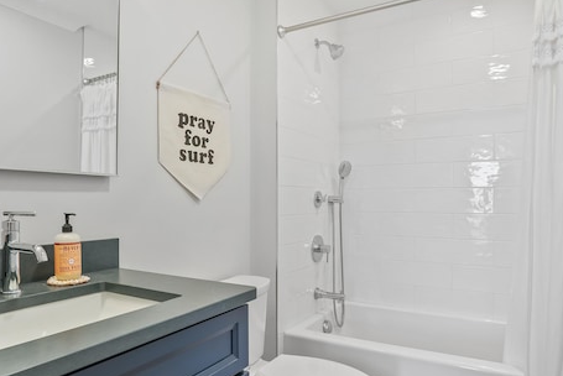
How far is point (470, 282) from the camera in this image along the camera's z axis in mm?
2475

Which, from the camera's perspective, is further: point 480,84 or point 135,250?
point 480,84

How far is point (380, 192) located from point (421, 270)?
0.57m

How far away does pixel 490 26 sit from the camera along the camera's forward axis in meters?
2.51

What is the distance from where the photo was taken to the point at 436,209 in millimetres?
2591

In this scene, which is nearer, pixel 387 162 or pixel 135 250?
pixel 135 250

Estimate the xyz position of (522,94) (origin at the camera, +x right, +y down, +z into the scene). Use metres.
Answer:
(1.39, -0.53, 2.41)

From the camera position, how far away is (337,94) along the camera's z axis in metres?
2.89

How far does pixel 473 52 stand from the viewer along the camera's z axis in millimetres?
2551

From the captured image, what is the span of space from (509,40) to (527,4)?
0.21 metres

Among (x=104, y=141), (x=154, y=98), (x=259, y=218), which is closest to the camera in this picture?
(x=104, y=141)

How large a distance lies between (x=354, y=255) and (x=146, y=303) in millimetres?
2004

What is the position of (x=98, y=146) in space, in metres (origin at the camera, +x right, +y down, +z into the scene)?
(-0.61, -0.14, 1.31)

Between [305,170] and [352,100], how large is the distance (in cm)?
78

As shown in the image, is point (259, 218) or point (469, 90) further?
point (469, 90)

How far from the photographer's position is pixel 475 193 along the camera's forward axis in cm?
249

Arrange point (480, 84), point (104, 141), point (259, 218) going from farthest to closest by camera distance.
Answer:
point (480, 84), point (259, 218), point (104, 141)

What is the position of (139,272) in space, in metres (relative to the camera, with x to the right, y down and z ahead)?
(-0.46, 0.27, 1.26)

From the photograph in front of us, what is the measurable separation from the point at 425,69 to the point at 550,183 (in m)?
1.27

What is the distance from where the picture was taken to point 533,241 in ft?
5.47

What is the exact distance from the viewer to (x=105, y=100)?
4.42 feet

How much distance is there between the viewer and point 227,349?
0.95 meters

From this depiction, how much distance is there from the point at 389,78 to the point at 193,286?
2.21m
